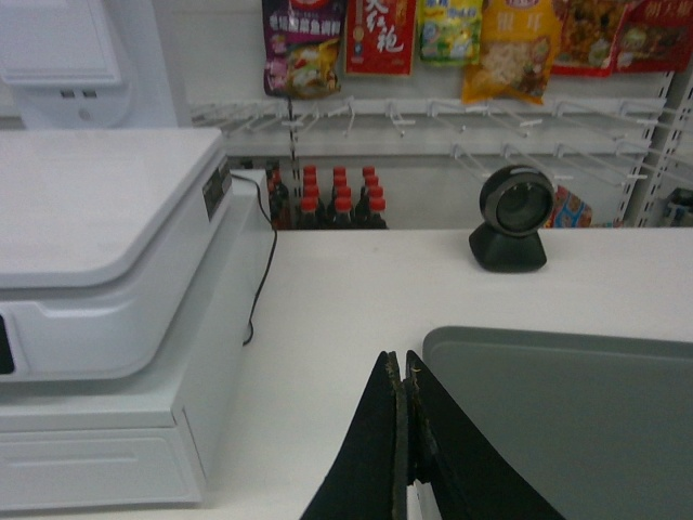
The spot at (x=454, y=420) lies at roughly 7.5 cm from the camera.
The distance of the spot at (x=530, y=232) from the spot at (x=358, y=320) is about 25.5 cm.
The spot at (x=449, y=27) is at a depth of 89.5 cm.
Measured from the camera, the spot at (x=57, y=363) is 23.7 cm away.
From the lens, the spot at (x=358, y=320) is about 49.6 cm away.
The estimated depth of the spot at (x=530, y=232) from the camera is 56.4 cm.
